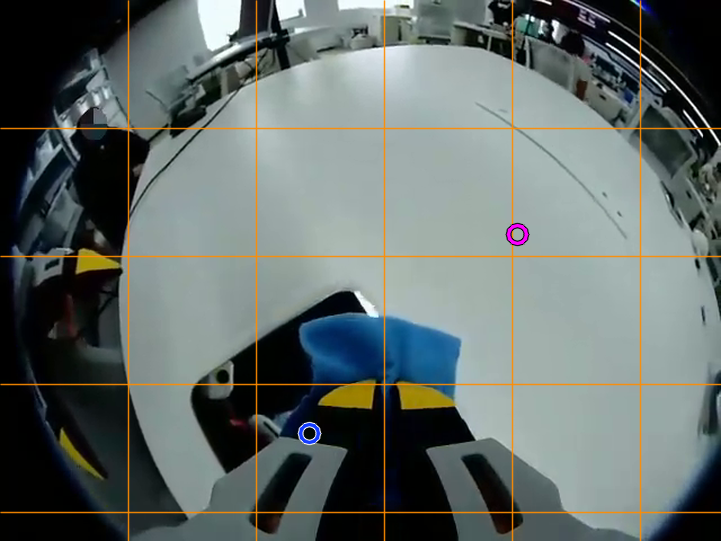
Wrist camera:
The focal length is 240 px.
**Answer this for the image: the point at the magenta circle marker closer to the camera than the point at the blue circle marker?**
no

